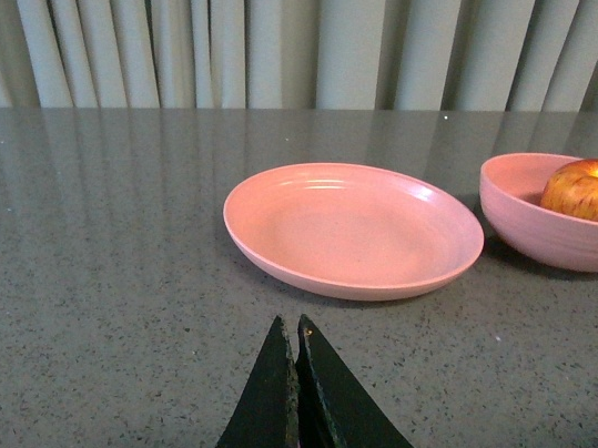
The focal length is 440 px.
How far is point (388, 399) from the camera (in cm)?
22.3
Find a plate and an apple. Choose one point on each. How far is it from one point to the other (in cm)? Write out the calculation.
Plate: at (354, 228), depth ≈ 36.5 cm
Apple: at (574, 187), depth ≈ 32.1 cm
Offset in the image plane ≈ 15.4 cm
Depth offset = 36.5 - 32.1 = 4.4 cm
Total distance = sqrt(offset in the image plane^2 + depth offset^2) = sqrt(15.4^2 + 4.4^2) = 16.0 cm
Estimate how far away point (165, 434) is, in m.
0.206
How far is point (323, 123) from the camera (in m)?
0.652
